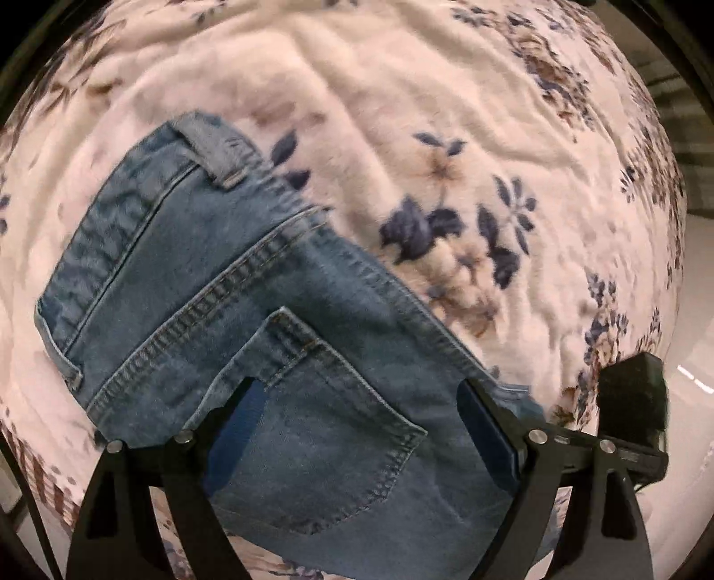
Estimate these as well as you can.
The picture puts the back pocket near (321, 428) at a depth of 5.8in.
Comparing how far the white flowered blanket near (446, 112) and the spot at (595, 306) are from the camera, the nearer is the white flowered blanket near (446, 112).
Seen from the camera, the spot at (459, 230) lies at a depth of 6.8in.
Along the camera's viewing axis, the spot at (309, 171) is 5.8in out.
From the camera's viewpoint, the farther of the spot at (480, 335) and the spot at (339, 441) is the spot at (480, 335).
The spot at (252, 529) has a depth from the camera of 5.5in.
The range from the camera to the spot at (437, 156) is 6.4in.
